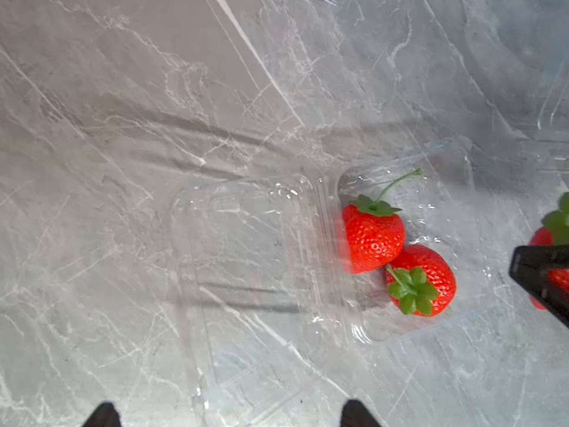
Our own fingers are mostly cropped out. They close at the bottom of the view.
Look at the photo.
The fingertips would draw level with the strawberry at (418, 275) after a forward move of 0.125 m.
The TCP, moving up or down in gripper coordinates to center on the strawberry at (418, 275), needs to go 0.053 m down.
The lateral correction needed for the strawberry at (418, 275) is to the right.
